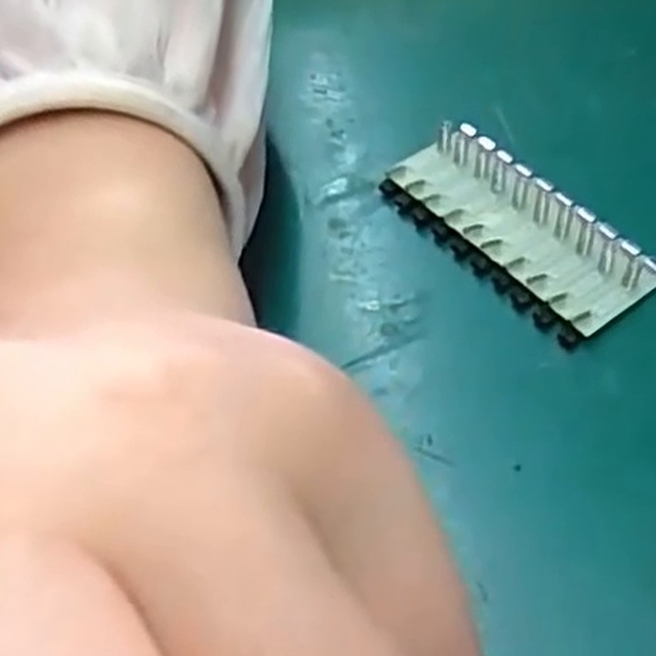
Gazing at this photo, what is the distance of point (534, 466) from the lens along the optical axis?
0.208 m

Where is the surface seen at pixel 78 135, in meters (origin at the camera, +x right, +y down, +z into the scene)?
(-0.047, -0.036, 0.174)

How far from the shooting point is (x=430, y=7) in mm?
355

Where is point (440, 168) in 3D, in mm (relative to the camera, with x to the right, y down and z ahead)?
(34, -47, 262)

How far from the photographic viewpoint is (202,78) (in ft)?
0.629

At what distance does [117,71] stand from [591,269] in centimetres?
12.9

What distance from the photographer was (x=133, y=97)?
0.175 meters

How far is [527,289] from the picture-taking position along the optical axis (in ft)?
0.760

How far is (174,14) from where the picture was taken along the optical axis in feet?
0.621

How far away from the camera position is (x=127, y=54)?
0.181 metres

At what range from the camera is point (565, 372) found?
0.221 metres

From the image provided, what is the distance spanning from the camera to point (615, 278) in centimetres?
23.1

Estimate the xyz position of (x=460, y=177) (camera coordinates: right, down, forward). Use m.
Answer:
(0.039, -0.044, 0.260)
